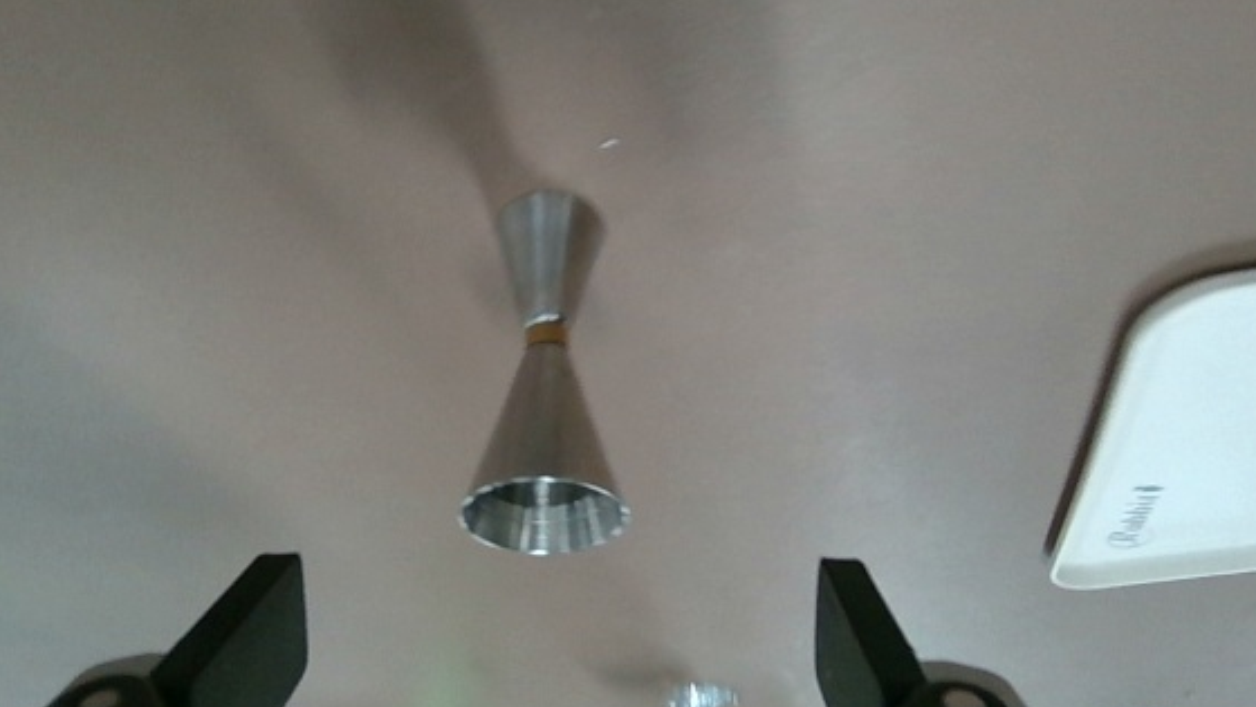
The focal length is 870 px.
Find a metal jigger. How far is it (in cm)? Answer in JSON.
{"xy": [534, 510], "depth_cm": 26.0}
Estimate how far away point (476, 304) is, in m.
0.353
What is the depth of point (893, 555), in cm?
54.6
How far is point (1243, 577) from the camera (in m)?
0.585
